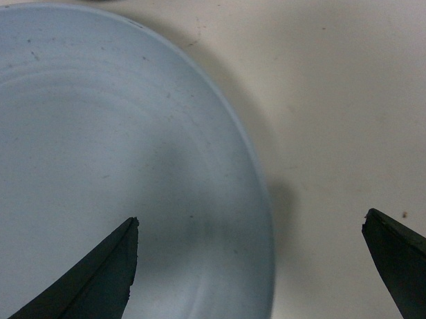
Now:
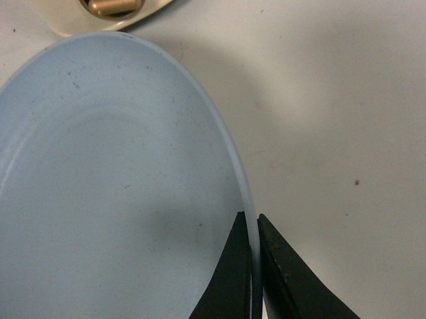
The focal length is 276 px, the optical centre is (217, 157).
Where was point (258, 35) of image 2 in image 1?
[283, 28]
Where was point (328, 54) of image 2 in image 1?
[361, 60]
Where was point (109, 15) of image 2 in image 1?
out of view
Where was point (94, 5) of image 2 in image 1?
out of view
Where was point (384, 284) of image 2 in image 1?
out of view
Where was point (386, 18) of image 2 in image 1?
out of view
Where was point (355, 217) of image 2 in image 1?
hidden
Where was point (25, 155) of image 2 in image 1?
out of view
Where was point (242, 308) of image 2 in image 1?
on the gripper
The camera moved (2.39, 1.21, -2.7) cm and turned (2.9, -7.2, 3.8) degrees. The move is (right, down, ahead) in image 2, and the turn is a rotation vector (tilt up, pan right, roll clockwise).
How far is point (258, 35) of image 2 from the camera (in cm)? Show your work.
Match in image 1: (283, 28)
Lens distortion: small
Corrected for the turn = (283, 28) rotated by (-2.9, 7.2, -3.8) degrees = (310, 35)
Disparity in x = 310 - 258 = 52 px
Pixels from centre = 310 - 217 = 93 px
Depth = (focal length * move right - pixels from centre * move ahead) / disparity = (276 * 2.39 - 93 * (-2.7)) / 52 = (659.64 - (-251.1)) / 52 = 910.74 / 52 = 17.5 cm
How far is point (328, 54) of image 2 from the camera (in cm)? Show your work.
Match in image 1: (361, 60)
Lens distortion: small
Corrected for the turn = (361, 60) rotated by (-2.9, 7.2, -3.8) degrees = (398, 58)
Disparity in x = 398 - 328 = 70 px
Pixels from centre = 398 - 217 = 181 px
Depth = (focal length * move right - pixels from centre * move ahead) / disparity = (276 * 2.39 - 181 * (-2.7)) / 70 = (659.64 - (-488.7)) / 70 = 1148.34 / 70 = 16.4 cm
